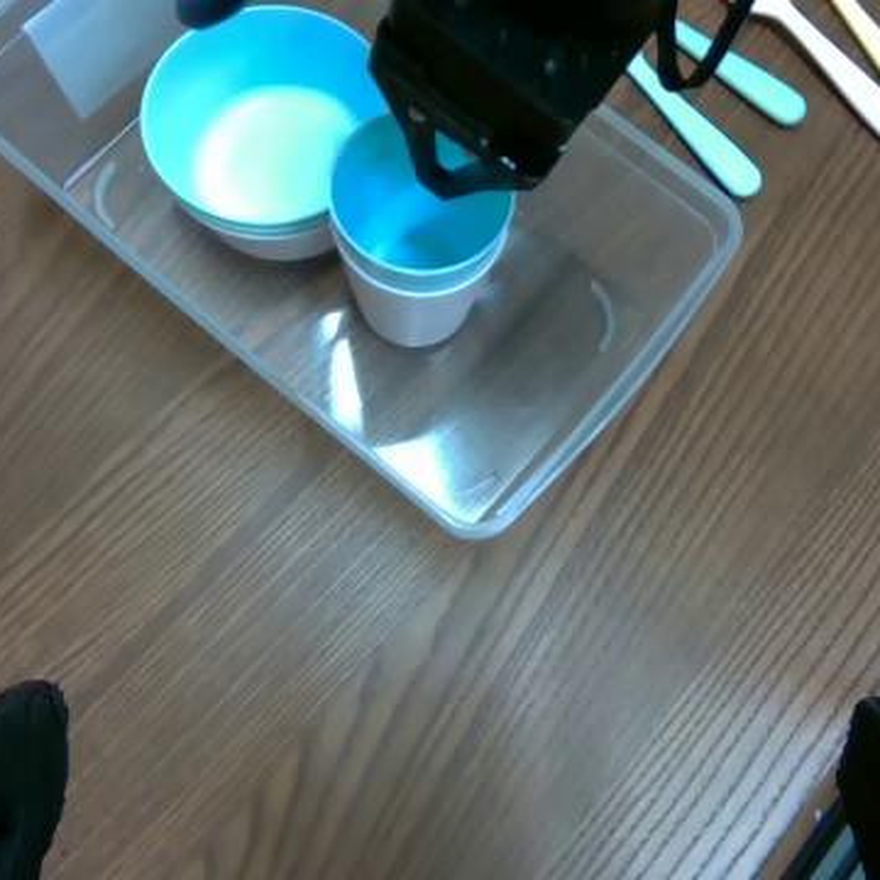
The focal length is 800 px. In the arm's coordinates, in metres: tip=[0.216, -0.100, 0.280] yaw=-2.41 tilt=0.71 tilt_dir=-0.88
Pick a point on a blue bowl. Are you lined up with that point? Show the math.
Blue bowl: pixel (262, 89)
Spot straight below the gripper: (426, 666)
Gap right in the picture ≈ -0.094 m
Gap up in the picture ≈ 0.294 m
Picture right, in the arm's axes = (cos(yaw), sin(yaw)) = (cos(-2.41), sin(-2.41)) = (-0.744, -0.668)
Picture up, in the arm's axes = (-sin(yaw), cos(yaw)) = (0.668, -0.744)
Move = gap right * picture right + gap up * picture up = -0.094 * (-0.744, -0.668) + 0.294 * (0.668, -0.744) = (0.266, -0.156) m
Goal = tip + move = (0.216, -0.100) + (0.266, -0.156) = (0.482, -0.256) m
Length of the move = sqrt(0.266^2 + (-0.156)^2) = 0.308 m
Lined up (within 0.02 m)? 0.308 >= 0.02, so no
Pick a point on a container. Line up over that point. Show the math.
Container: pixel (468, 416)
Spot straight below the gripper: (426, 666)
Gap right in the picture ≈ 0.018 m
Gap up in the picture ≈ 0.123 m
Picture right, in the arm's axes = (cos(yaw), sin(yaw)) = (cos(-2.41), sin(-2.41)) = (-0.744, -0.668)
Picture up, in the arm's axes = (-sin(yaw), cos(yaw)) = (0.668, -0.744)
Move = gap right * picture right + gap up * picture up = 0.018 * (-0.744, -0.668) + 0.123 * (0.668, -0.744) = (0.069, -0.104) m
Goal = tip + move = (0.216, -0.100) + (0.069, -0.104) = (0.285, -0.204) m
Length of the move = sqrt(0.069^2 + (-0.104)^2) = 0.125 m
Lined up before the move (within 0.02 m)? 0.125 >= 0.02, so no
